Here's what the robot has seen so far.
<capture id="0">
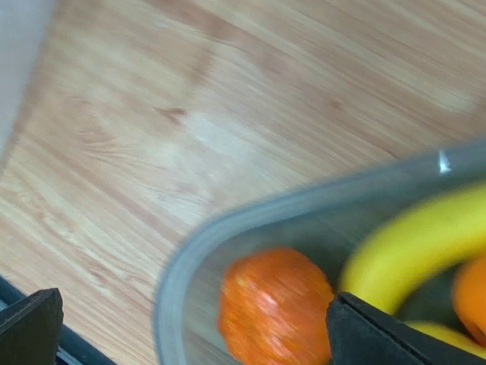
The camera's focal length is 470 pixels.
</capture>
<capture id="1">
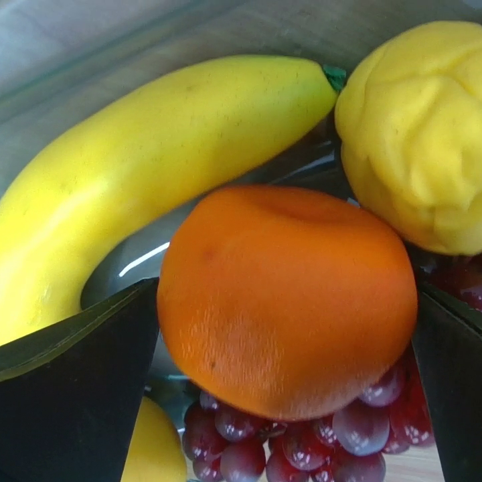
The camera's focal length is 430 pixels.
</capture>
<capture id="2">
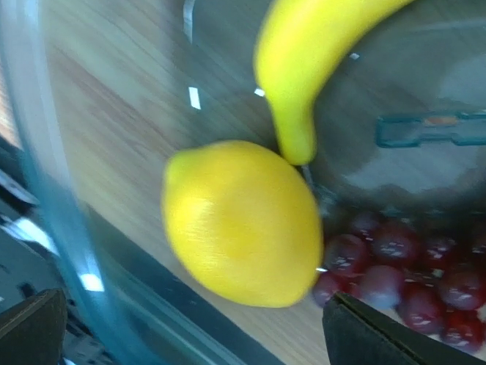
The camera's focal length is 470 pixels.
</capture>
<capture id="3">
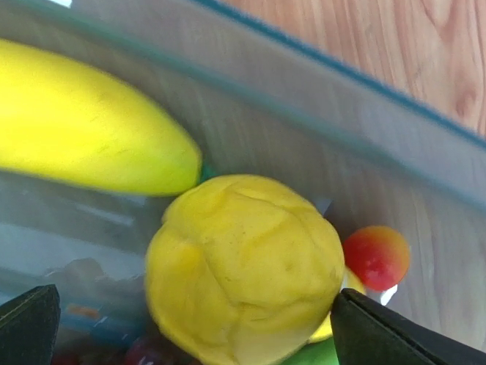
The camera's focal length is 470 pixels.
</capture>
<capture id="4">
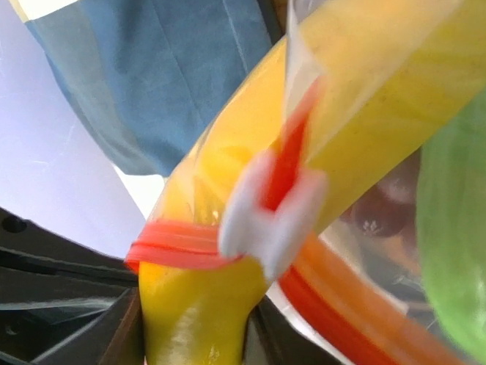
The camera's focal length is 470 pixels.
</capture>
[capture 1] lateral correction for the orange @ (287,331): Right 0.2 centimeters.
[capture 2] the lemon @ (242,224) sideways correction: Right 2.1 centimeters.
